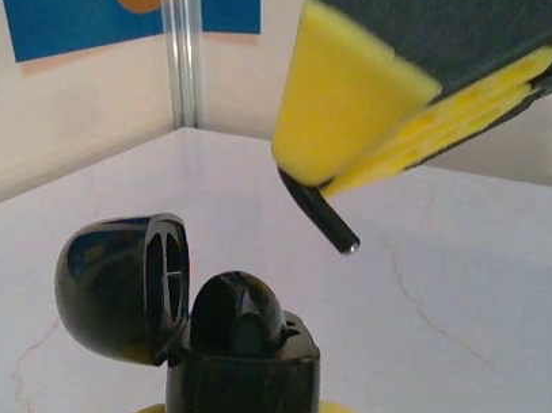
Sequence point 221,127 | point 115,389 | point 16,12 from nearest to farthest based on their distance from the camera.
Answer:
point 115,389
point 16,12
point 221,127

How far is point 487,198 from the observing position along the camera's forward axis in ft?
1.789

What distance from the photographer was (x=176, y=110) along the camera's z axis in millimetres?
812

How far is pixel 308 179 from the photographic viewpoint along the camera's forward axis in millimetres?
131

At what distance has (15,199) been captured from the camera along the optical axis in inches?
21.37

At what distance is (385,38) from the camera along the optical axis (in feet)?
0.367

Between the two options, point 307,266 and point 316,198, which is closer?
point 316,198

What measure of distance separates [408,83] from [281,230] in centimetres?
37.4

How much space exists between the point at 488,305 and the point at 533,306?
3.0 cm

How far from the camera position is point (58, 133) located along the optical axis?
24.83 inches

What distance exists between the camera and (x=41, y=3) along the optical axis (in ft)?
1.908

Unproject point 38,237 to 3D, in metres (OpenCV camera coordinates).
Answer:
(-0.216, 0.028, 0.467)

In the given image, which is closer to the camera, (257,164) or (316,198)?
(316,198)

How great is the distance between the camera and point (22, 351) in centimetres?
32.4

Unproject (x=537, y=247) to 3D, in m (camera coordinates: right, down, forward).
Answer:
(0.215, 0.034, 0.454)

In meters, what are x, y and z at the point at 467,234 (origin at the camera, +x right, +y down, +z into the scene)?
(0.164, 0.025, 0.472)

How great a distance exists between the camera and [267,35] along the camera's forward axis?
732 millimetres

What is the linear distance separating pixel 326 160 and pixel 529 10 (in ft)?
0.160

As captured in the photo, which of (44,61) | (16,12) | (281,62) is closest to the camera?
(16,12)

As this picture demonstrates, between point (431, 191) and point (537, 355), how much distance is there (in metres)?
0.254

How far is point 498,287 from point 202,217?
0.261m

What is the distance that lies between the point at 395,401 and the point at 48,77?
522 millimetres

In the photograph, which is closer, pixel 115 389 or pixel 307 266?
pixel 115 389
